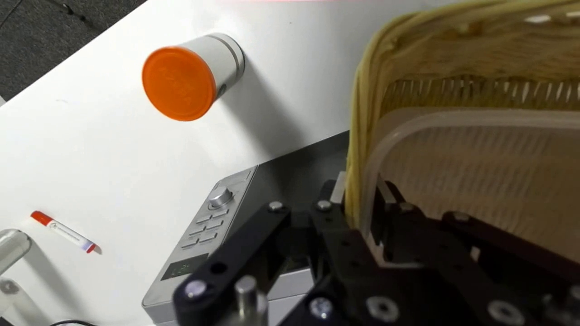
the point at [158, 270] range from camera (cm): 66.7
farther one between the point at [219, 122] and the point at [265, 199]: point at [219, 122]
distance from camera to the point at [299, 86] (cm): 42.8
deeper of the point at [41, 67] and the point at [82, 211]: point at [41, 67]
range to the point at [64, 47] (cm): 140.6
